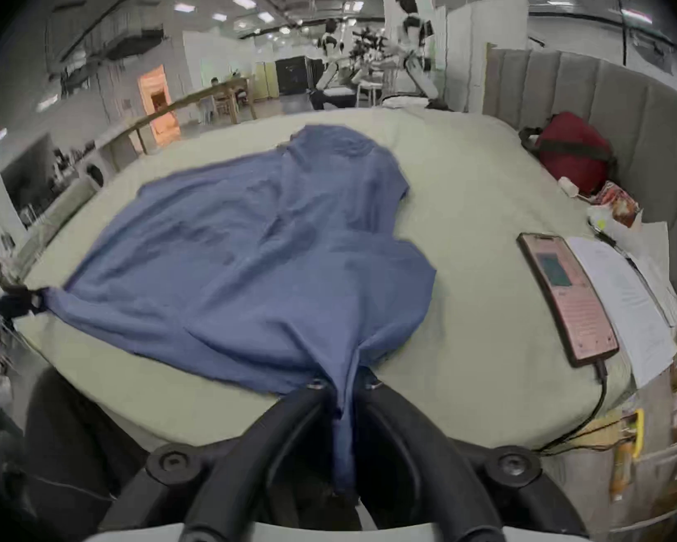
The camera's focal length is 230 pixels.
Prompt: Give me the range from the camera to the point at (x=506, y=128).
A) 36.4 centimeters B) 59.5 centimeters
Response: B

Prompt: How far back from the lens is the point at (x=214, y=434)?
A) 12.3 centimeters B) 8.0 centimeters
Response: A

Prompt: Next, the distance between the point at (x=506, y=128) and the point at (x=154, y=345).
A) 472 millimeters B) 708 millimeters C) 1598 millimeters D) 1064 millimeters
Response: D

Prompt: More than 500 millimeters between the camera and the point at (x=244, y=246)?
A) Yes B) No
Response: B

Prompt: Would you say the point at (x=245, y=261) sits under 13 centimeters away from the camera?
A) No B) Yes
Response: A

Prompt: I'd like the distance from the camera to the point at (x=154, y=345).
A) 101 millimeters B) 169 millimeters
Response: B

